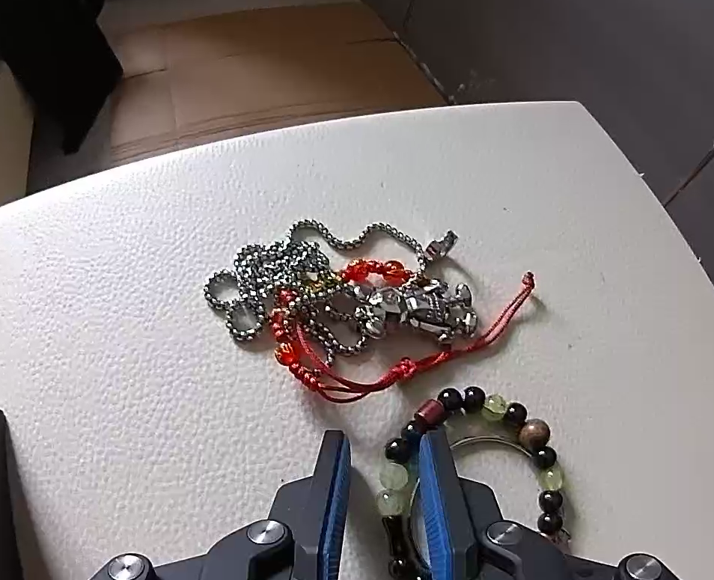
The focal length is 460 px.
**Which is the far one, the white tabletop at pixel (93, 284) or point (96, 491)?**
The white tabletop at pixel (93, 284).

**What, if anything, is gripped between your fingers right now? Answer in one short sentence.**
Nothing is gripped between my fingers.

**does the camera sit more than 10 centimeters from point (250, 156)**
Yes.

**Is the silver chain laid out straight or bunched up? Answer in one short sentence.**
The silver chain is bunched up in a tangled pile.

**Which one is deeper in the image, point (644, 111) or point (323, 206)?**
Point (644, 111).

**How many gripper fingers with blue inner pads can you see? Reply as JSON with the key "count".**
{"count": 2}

